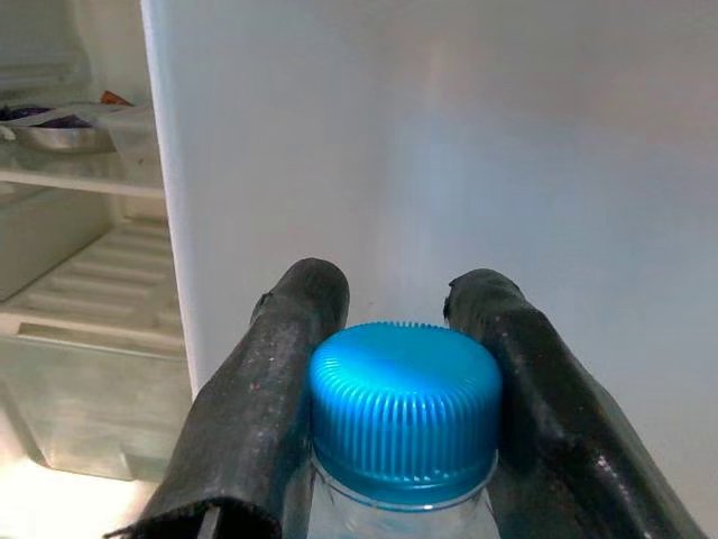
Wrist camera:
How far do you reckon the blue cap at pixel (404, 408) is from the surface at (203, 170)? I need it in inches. roughly 3.3 in
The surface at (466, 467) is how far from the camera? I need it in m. It's roughly 0.061 m from the lens.
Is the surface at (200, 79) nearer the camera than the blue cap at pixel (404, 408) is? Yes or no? No.
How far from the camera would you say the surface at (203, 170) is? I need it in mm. About 113 mm from the camera.
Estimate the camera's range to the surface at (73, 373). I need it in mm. 477 mm or so.
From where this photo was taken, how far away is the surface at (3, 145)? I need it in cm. It's 41.1 cm away.
